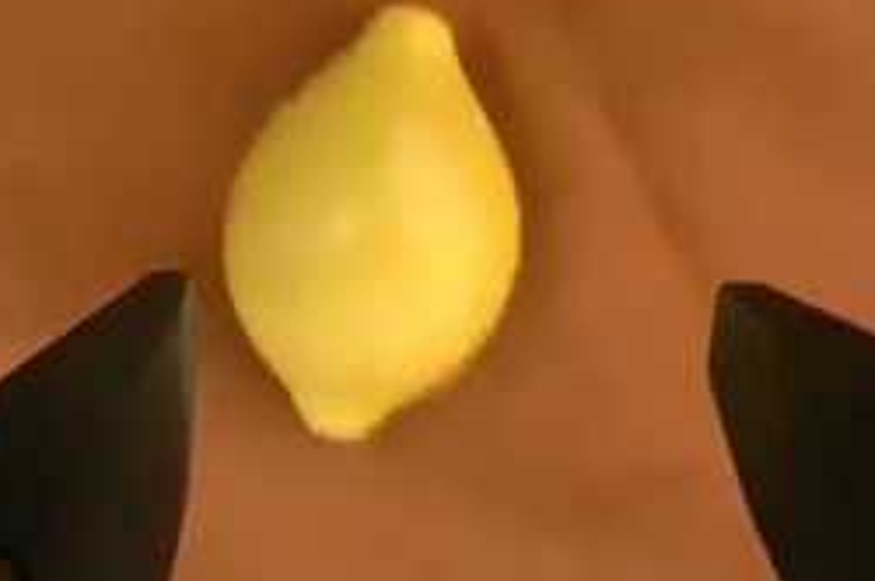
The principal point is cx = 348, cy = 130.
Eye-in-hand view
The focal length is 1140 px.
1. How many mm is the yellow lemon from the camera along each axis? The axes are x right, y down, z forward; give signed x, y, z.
(5, 19, 161)
